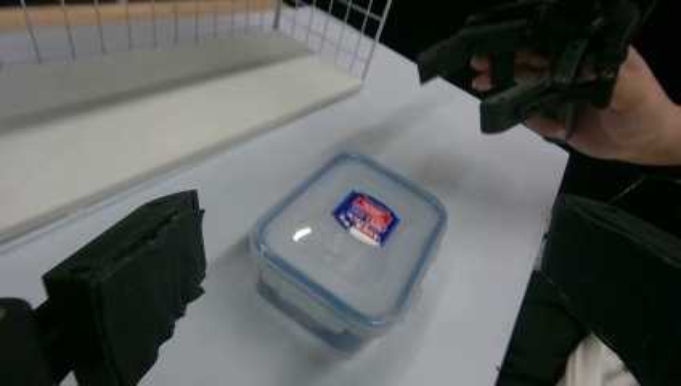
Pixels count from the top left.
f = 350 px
1. Can you see the box? Answer in JSON.
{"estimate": true}
2. Which of the spot at pixel (74, 36) and the spot at pixel (606, 24) is at the front, depth-wise? Answer in JSON.
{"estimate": "spot at pixel (606, 24)"}
